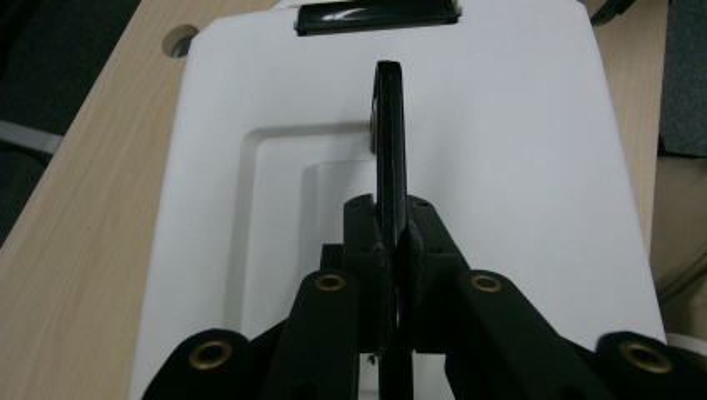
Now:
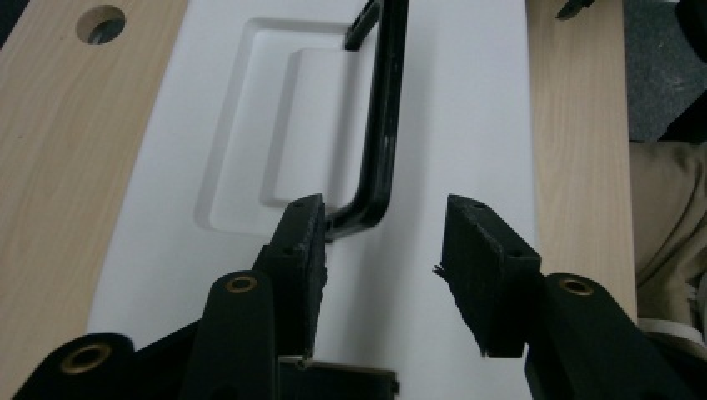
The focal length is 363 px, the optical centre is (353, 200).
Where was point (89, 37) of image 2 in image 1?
[171, 51]
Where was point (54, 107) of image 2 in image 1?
[142, 109]
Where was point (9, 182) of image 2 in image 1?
[108, 169]
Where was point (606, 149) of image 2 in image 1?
[624, 162]
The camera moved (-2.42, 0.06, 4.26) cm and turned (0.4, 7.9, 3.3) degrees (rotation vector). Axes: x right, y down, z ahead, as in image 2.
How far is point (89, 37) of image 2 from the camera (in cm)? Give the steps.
In image 1: (171, 51)
Lens distortion: small
Without the rotation = (171, 51) rotated by (-0.4, -7.9, -3.3) degrees = (95, 54)
Parallax in y = 54 − 37 = 17 px
Pixels from centre = 54 − 200 = -146 px
Depth = (focal length × move down − pixels from centre × move ahead) ÷ parallax = (363 × 0.06 − (-146) × 4.26) ÷ 17 = (21.78 − (-621.96)) ÷ 17 = 643.74 ÷ 17 = 37.9 cm
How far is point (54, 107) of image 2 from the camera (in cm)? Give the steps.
In image 1: (142, 109)
Lens distortion: small
Without the rotation = (142, 109) rotated by (-0.4, -7.9, -3.3) degrees = (64, 118)
Parallax in y = 118 − 107 = 11 px
Pixels from centre = 118 − 200 = -82 px
Depth = (focal length × move down − pixels from centre × move ahead) ÷ parallax = (363 × 0.06 − (-82) × 4.26) ÷ 11 = (21.78 − (-349.32)) ÷ 11 = 371.1 ÷ 11 = 33.7 cm
